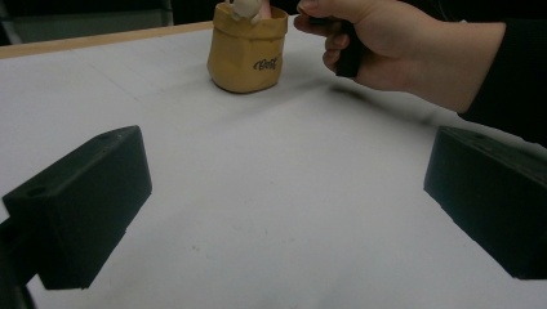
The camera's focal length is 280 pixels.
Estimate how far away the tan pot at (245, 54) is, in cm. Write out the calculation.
Physical size ≈ 7.4 cm
Opposite edges: (211, 44), (282, 53)
Size in pixels = sqrt((282 - 211)^2 + (53 - 44)^2) = 72 px
Depth = focal length * physical size / size in pixels = 280 * 7.4 / 72 = 28.8 cm
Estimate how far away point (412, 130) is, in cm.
29.5
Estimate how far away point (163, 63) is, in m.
0.345
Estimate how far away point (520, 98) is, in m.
0.237
